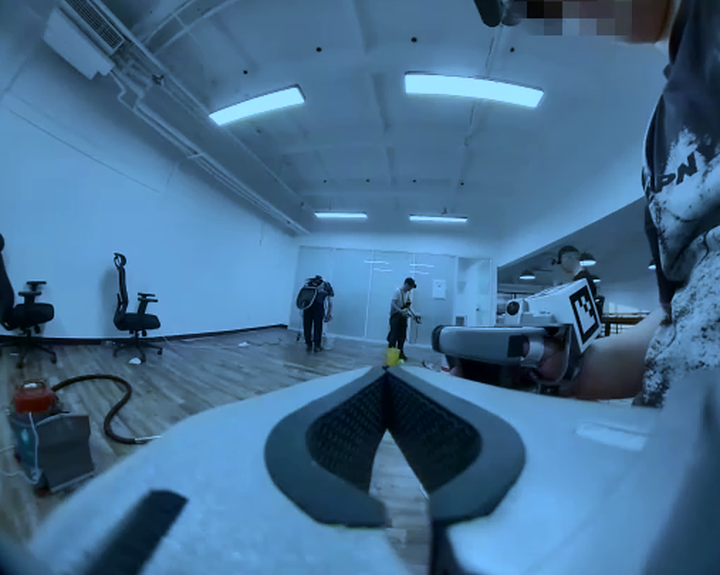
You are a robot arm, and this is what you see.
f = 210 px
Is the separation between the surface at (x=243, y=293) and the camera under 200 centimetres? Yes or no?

No

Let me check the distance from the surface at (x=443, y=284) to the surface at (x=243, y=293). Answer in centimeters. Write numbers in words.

Four hundred sixty-five centimetres

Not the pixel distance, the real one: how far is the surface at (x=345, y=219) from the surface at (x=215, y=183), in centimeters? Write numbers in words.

Three hundred forty-five centimetres

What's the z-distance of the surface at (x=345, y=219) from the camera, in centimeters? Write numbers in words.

Five hundred ninety centimetres

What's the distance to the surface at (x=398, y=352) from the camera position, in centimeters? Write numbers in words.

Three hundred forty centimetres

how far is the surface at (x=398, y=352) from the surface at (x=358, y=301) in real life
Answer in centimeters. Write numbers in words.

Two hundred thirty-nine centimetres

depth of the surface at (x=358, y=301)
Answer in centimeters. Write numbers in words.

Five hundred sixty centimetres

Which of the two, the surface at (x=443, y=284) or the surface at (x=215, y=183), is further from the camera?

The surface at (x=443, y=284)

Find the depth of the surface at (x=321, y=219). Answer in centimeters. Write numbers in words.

Six hundred eight centimetres

